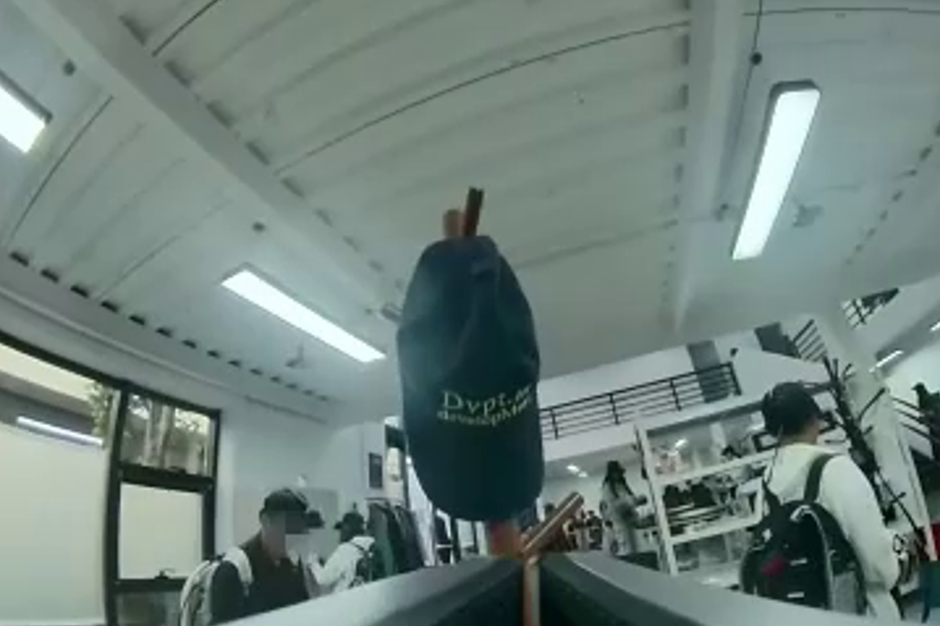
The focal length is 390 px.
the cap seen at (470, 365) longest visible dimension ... 24.2 cm.
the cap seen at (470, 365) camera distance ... 28.9 cm.
